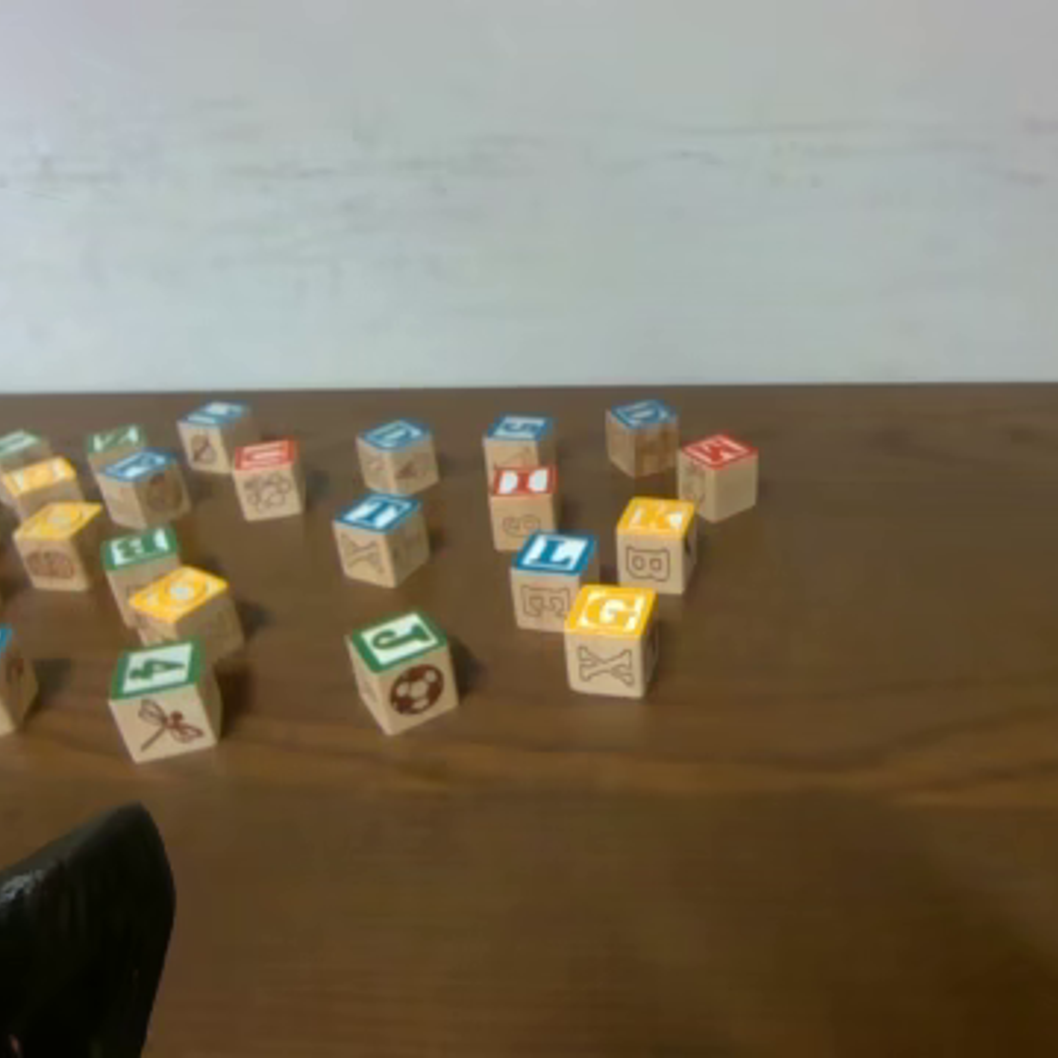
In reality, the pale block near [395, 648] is 3.6 cm wide.
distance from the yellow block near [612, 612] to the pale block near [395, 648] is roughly 8.0 cm
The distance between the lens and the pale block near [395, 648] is 34.6 cm.
